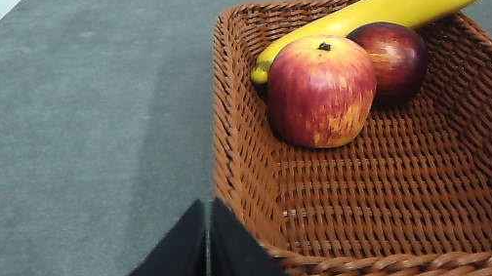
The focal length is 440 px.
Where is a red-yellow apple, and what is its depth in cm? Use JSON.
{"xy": [321, 75], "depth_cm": 27.0}
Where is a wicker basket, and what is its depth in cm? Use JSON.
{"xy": [397, 216], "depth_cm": 25.4}
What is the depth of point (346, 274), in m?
0.171
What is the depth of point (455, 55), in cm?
33.3
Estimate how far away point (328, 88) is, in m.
0.268
